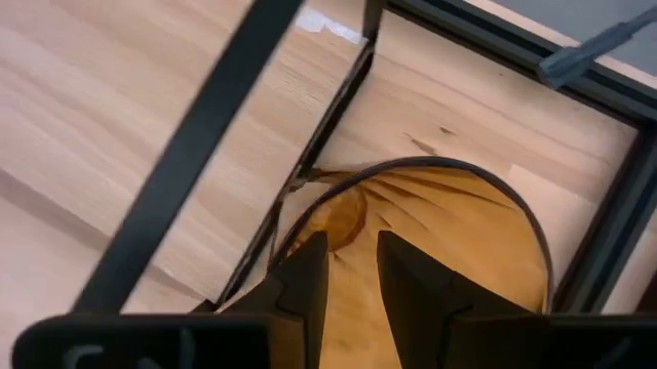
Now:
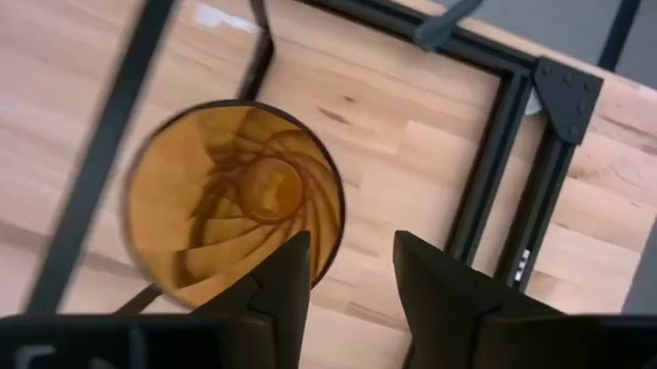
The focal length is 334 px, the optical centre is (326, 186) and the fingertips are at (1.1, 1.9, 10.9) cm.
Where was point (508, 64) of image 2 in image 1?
[654, 113]
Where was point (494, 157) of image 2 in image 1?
[623, 226]
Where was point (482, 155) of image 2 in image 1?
[606, 219]
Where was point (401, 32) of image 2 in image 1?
[521, 62]
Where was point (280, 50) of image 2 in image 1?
[376, 67]
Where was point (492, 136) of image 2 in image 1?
[623, 199]
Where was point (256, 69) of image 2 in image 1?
[350, 83]
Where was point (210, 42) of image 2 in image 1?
[308, 49]
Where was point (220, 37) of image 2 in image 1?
[319, 44]
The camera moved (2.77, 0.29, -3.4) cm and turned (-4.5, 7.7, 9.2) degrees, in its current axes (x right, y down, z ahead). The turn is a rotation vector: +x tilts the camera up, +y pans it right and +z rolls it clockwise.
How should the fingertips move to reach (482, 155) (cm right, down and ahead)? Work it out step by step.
Same point in image 1: (606, 219)
Lens distortion: small
Without the rotation = (606, 219) rotated by (4.5, -7.7, -9.2) degrees = (537, 153)
Disparity in x = 537 − 482 = 55 px
Pixels from centre = 537 − 326 = 211 px
Depth = (focal length × move right − pixels from centre × move ahead) / disparity = (334 × 2.77 − 211 × (-3.4)) / 55 = (925.18 − (-717.4)) / 55 = 1642.58 / 55 = 29.9 cm
Right of the camera = (x − centre x) × depth / focal length = (482 − 326) × 29.9 / 334 = 14.0 cm
Down from the camera = (y − centre y) × depth / focal length = (155 − 186) × 29.9 / 334 = -2.8 cm
Offset = (right, down, depth) − fingertips = (14.0, -2.8, 29.9) − (1.1, 1.9, 10.9) = (12.9, -4.7, 19.0) cm
Would closing now pinch that exact spot? no
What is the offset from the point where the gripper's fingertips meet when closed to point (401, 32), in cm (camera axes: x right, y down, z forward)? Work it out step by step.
Same point in image 1: (521, 62)
Lens distortion: small
Without the rotation = (521, 62) rotated by (4.5, -7.7, -9.2) degrees = (447, 14)
Disparity in x = 447 − 401 = 46 px
Pixels from centre = 447 − 326 = 121 px
Depth = (focal length × move right − pixels from centre × move ahead) / disparity = (334 × 2.77 − 121 × (-3.4)) / 46 = (925.18 − (-411.4)) / 46 = 1336.58 / 46 = 29.1 cm
Right of the camera ≈ 6.6 cm
Down from the camera ≈ -13.6 cm
Offset = (right, down, depth) − fingertips = (6.6, -13.6, 29.1) − (1.1, 1.9, 10.9) = (5.5, -15.5, 18.2) cm
Would closing now pinch that exact spot? no
